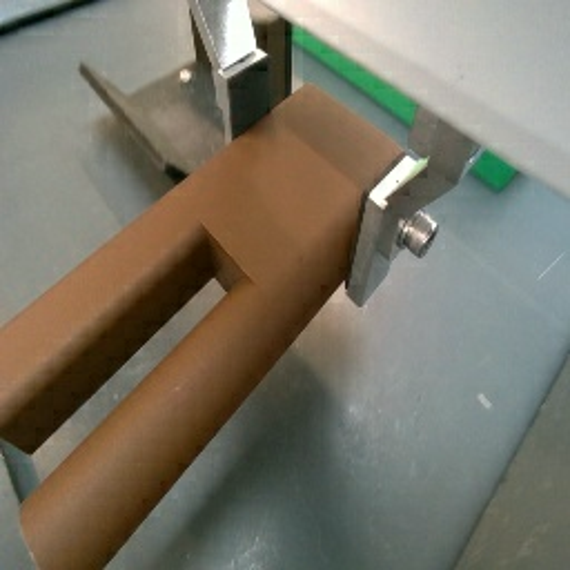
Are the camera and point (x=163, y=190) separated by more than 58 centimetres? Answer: no
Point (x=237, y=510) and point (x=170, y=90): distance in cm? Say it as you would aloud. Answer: twenty-six centimetres
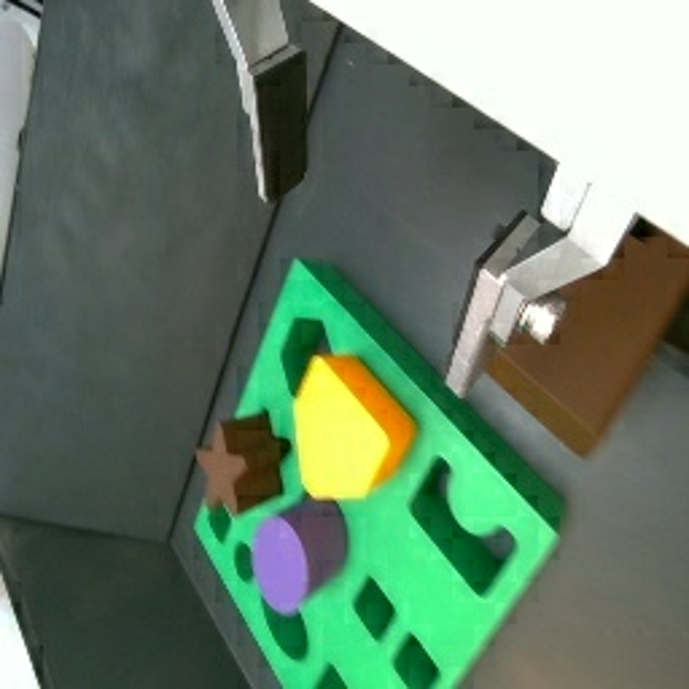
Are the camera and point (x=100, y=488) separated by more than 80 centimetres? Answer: no
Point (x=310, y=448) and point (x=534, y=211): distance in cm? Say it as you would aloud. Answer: nineteen centimetres
